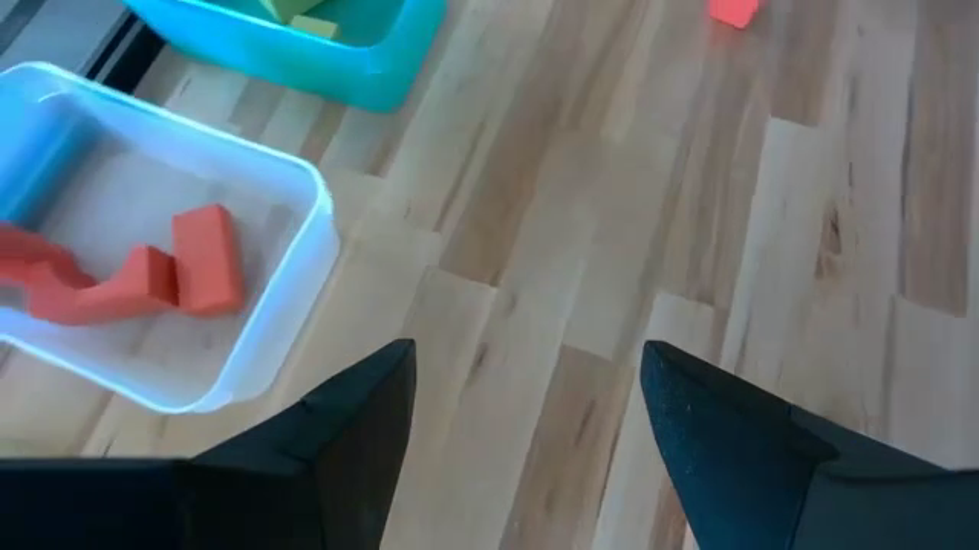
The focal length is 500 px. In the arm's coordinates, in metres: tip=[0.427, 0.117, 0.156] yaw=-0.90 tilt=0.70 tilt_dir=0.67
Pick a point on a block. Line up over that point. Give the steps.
Block: pixel (205, 242)
Spot straight below the gripper: (515, 421)
Gap right in the image ≈ -0.170 m
Gap up in the image ≈ 0.095 m
Image right, in the arm's axes = (cos(yaw), sin(yaw)) = (cos(-0.90), sin(-0.90)) = (0.622, -0.783)
Image up, in the arm's axes = (-sin(yaw), cos(yaw)) = (0.783, 0.622)
Move = gap right × image right + gap up × image up = -0.170 × (0.622, -0.783) + 0.095 × (0.783, 0.622) = (-0.031, 0.192) m
Goal = tip + move = (0.427, 0.117) + (-0.031, 0.192) = (0.396, 0.309) m
Length of the move = √((-0.031)² + 0.192²) = 0.194 m
Lined up already (within 0.02 m)? 0.194 ≥ 0.02, so no
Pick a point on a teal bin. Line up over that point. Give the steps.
Teal bin: pixel (358, 67)
Spot straight below the gripper: (515, 421)
Gap right in the image ≈ -0.085 m
Gap up in the image ≈ 0.187 m
Image right, in the arm's axes = (cos(yaw), sin(yaw)) = (cos(-0.90), sin(-0.90)) = (0.622, -0.783)
Image up, in the arm's axes = (-sin(yaw), cos(yaw)) = (0.783, 0.622)
Move = gap right × image right + gap up × image up = -0.085 × (0.622, -0.783) + 0.187 × (0.783, 0.622) = (0.094, 0.183) m
Goal = tip + move = (0.427, 0.117) + (0.094, 0.183) = (0.521, 0.300) m
Length of the move = √(0.094² + 0.183²) = 0.206 m
Lined up already (within 0.02 m)? 0.206 ≥ 0.02, so no
